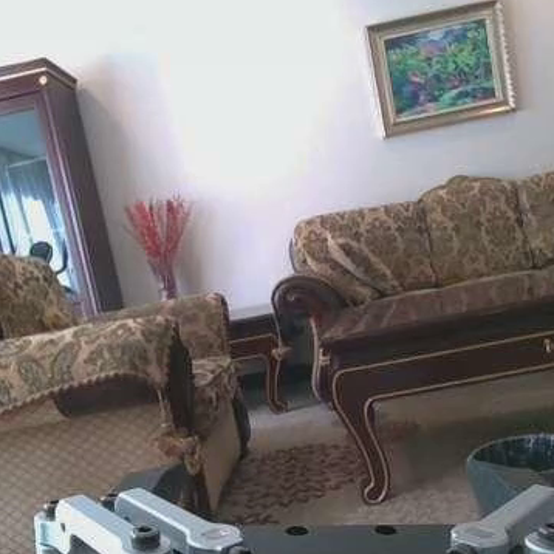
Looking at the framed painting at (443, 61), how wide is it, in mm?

Close to 785 mm.

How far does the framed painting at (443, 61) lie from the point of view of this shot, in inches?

It's 140.2 in away.

